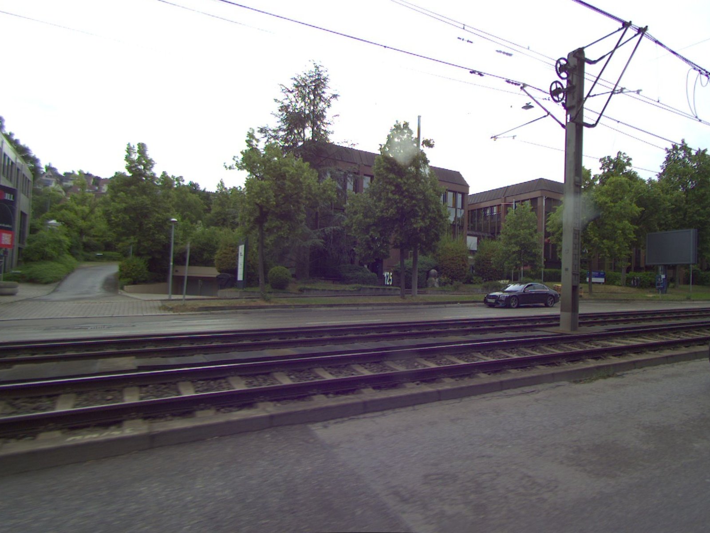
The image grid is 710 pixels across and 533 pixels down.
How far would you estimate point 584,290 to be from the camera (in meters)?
34.5

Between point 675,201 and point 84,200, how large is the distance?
2522 inches

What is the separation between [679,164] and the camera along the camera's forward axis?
4326 centimetres

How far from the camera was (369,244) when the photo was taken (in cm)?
2501

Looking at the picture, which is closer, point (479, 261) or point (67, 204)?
point (479, 261)

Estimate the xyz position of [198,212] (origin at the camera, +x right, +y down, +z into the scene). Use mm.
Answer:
(-21094, -7059, 59661)

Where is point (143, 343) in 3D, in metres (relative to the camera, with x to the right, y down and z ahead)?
(-4.27, 1.49, 8.96)

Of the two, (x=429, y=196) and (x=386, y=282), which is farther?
(x=386, y=282)

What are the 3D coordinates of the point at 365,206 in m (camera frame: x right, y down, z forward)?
(0.61, -3.19, 24.37)

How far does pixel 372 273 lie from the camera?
3494cm

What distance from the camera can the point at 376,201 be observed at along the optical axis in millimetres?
24921

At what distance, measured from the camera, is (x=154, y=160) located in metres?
34.0

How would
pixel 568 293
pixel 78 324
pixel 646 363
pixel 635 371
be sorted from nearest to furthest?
pixel 635 371 → pixel 646 363 → pixel 568 293 → pixel 78 324

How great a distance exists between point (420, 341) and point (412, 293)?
58.8ft

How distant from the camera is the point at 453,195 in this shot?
43450 mm

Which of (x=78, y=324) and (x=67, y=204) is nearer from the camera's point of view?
(x=78, y=324)

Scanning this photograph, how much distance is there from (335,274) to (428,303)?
1271cm

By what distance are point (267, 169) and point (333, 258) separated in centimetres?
2099

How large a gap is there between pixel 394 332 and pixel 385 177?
15903mm

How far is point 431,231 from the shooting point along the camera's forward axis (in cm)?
2443

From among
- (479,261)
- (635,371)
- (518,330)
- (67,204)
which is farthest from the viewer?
(67,204)

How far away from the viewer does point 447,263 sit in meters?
34.8

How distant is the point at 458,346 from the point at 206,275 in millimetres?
34742
